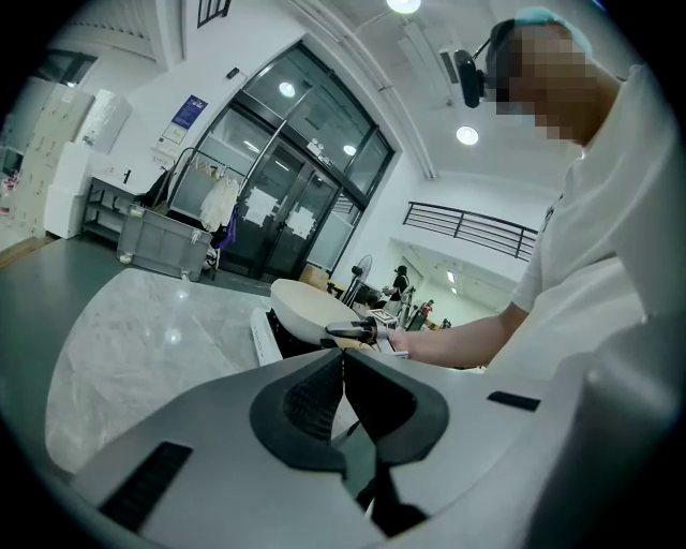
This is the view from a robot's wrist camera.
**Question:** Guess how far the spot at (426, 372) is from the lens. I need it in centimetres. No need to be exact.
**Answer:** Approximately 7 cm.

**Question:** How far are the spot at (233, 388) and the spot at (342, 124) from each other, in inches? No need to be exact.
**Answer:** Straight line: 181 in.

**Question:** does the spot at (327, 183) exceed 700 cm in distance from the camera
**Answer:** no

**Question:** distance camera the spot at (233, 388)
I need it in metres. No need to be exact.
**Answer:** Depth: 0.05 m.

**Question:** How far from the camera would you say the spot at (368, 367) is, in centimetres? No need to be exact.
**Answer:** Estimated at 8 cm.

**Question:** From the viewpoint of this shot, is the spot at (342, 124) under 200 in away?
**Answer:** yes

